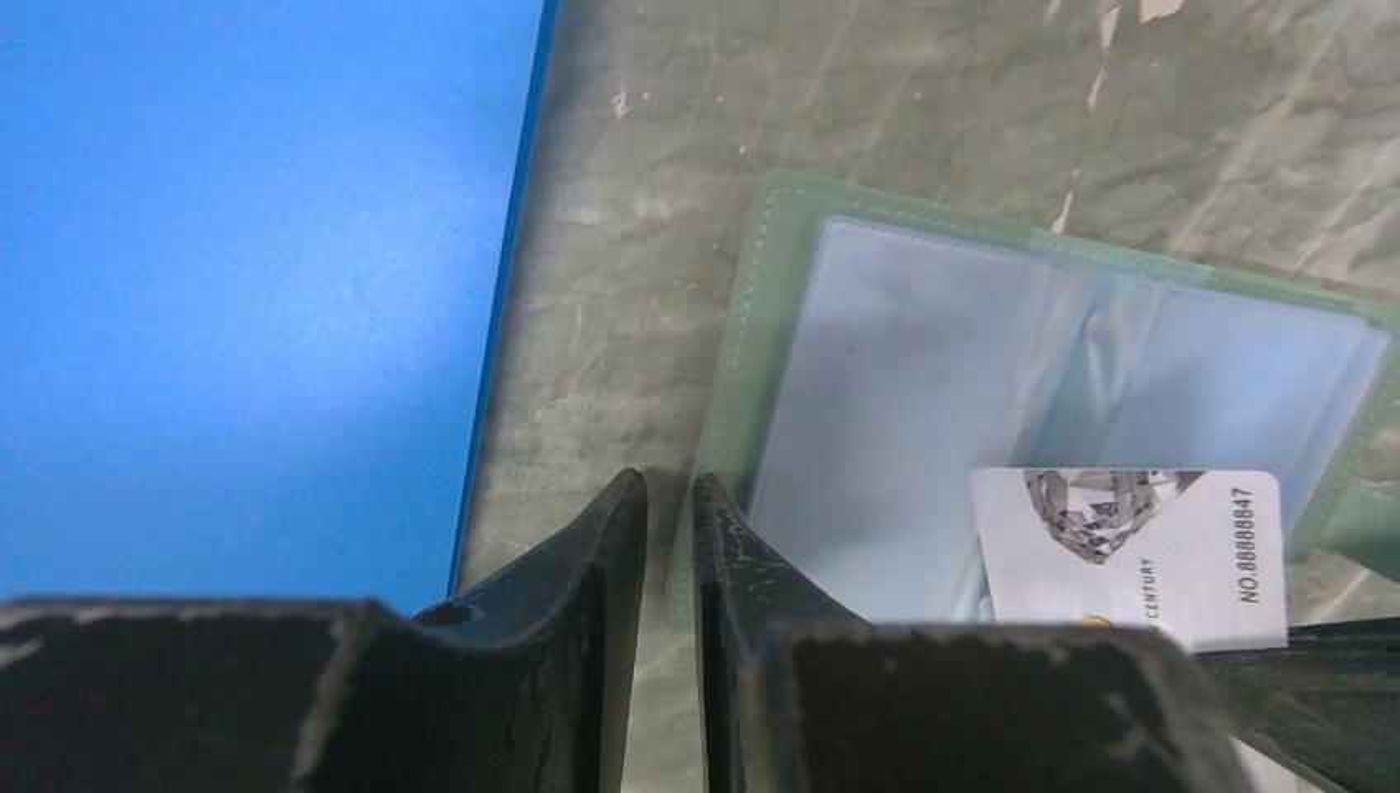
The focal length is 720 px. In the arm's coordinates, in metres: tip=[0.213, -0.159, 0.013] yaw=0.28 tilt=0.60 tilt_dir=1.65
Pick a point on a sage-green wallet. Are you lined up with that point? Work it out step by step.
Sage-green wallet: at (955, 342)
Going straight down, the gripper lands at: (665, 468)
Offset right in the picture ≈ 0.063 m
Offset up in the picture ≈ 0.028 m
Picture right, in the arm's axes = (cos(yaw), sin(yaw)) = (cos(0.28), sin(0.28)) = (0.961, 0.276)
Picture up, in the arm's axes = (-sin(yaw), cos(yaw)) = (-0.276, 0.961)
Move = offset right · picture right + offset up · picture up = 0.063 · (0.961, 0.276) + 0.028 · (-0.276, 0.961) = (0.053, 0.044) m
New position = tip + move = (0.213, -0.159) + (0.053, 0.044) = (0.266, -0.115) m
Distance to move = √(0.053² + 0.044²) = 0.069 m
Lined up (within 0.02 m)? 0.069 ≥ 0.02, so no
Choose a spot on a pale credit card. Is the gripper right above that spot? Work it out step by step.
Pale credit card: at (1144, 549)
Going straight down, the gripper lands at: (665, 468)
Offset right in the picture ≈ 0.094 m
Offset up in the picture ≈ -0.009 m
Picture right, in the arm's axes = (cos(yaw), sin(yaw)) = (cos(0.28), sin(0.28)) = (0.961, 0.276)
Picture up, in the arm's axes = (-sin(yaw), cos(yaw)) = (-0.276, 0.961)
Move = offset right · picture right + offset up · picture up = 0.094 · (0.961, 0.276) + (-0.009) · (-0.276, 0.961) = (0.093, 0.017) m
New position = tip + move = (0.213, -0.159) + (0.093, 0.017) = (0.306, -0.142) m
Distance to move = √(0.093² + 0.017²) = 0.095 m
Lined up (within 0.02 m)? 0.095 ≥ 0.02, so no
